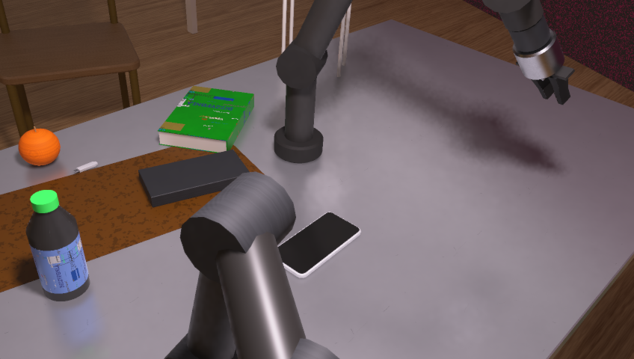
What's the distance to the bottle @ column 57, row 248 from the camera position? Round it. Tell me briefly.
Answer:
72 centimetres, roughly.
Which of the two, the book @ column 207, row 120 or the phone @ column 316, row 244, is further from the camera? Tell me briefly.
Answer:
My answer is the book.
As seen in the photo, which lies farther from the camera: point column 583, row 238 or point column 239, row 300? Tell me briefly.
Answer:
Point column 583, row 238, by depth.
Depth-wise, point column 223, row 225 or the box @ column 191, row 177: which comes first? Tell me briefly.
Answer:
Point column 223, row 225 sits closer.
